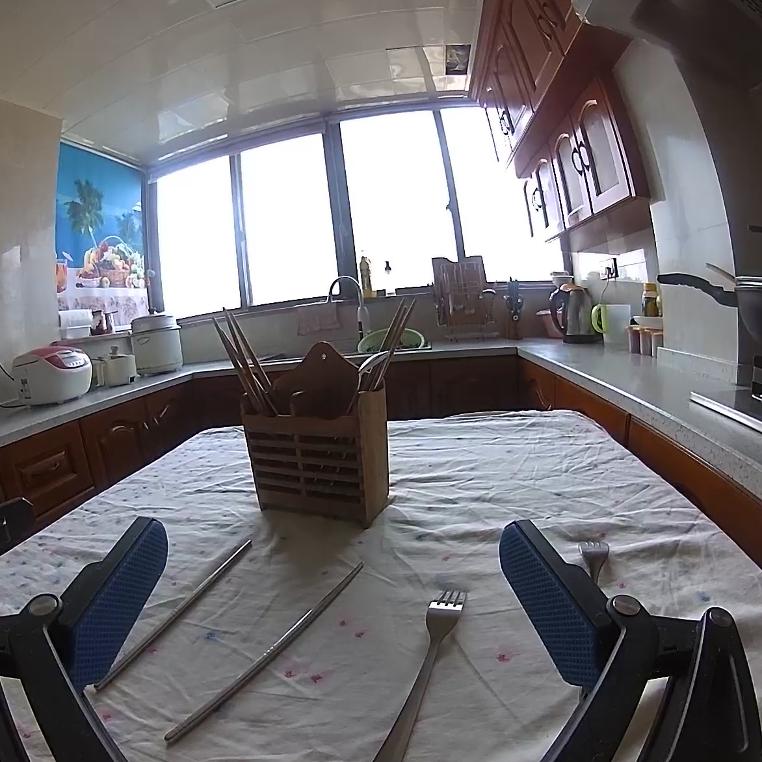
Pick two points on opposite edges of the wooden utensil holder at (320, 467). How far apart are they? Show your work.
Physical span ~ 15.5 cm
Edge pixels: (251, 465), (388, 456)
Apparent span = sqrt((388 - 251)**2 + (465 - 456)**2) = 137 px
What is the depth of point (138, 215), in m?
2.30
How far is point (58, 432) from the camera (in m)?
1.02
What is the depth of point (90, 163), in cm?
176.7
